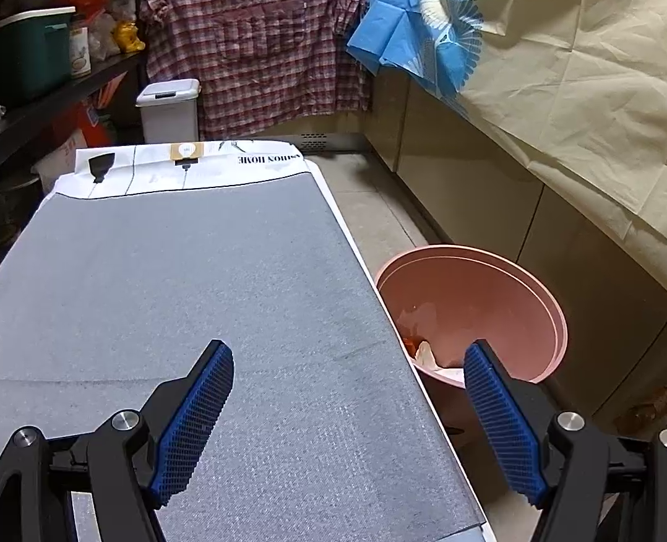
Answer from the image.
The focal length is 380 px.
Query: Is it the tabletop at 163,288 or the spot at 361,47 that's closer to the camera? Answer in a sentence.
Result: Between the tabletop at 163,288 and the spot at 361,47, the one closer to the camera is the tabletop at 163,288.
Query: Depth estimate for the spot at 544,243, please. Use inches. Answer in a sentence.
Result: The spot at 544,243 appears at a camera distance of 21.8 inches.
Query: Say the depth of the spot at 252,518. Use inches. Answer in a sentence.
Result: The spot at 252,518 has a depth from the camera of 8.2 inches.
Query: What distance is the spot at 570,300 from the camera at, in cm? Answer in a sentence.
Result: From the lens, the spot at 570,300 is about 50.7 centimetres away.
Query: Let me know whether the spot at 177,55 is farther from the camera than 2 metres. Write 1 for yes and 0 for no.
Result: 0
